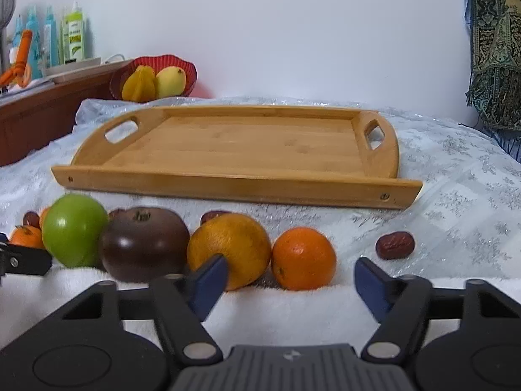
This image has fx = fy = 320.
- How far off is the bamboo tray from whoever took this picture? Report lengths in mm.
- ~348 mm.
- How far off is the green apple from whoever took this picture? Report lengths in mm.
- ~177 mm.
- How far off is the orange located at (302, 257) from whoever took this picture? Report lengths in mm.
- ~177 mm.
